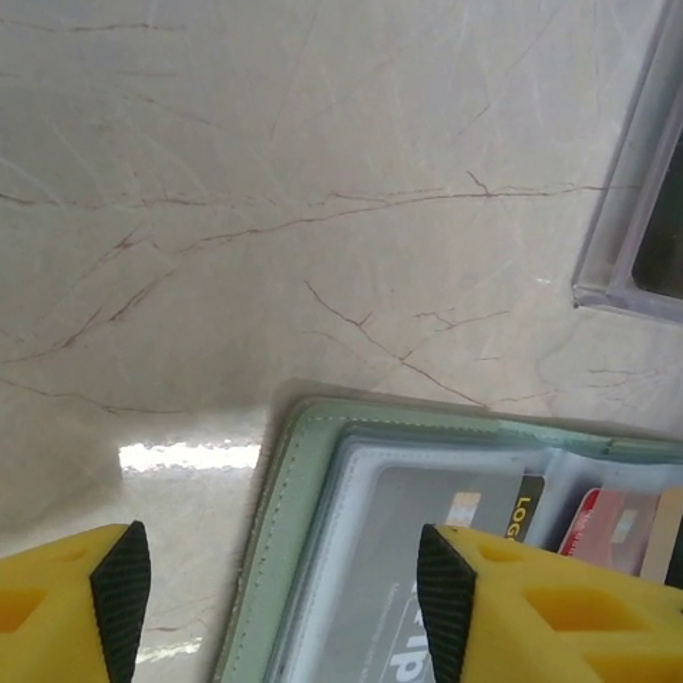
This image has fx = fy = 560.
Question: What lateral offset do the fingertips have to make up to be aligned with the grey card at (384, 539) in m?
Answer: The lateral move that lines the hand up with the grey card at (384, 539) is 0.023 m right.

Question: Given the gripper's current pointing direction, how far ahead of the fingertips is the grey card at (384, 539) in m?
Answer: Only counting the approach direction, the grey card at (384, 539) is forward of the fingertip plane by 0.024 m.

